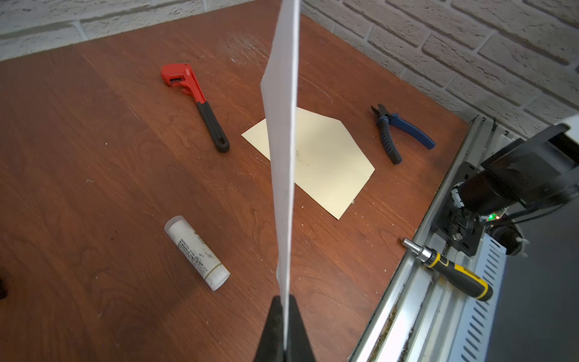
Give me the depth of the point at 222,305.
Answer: 24.2 cm
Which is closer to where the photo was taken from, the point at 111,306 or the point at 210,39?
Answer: the point at 111,306
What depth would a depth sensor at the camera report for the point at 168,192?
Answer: 29.7 cm
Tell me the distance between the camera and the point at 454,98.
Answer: 55.9 cm
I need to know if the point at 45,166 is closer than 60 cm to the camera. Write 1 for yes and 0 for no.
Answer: 1
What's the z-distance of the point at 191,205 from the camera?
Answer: 29.4 cm
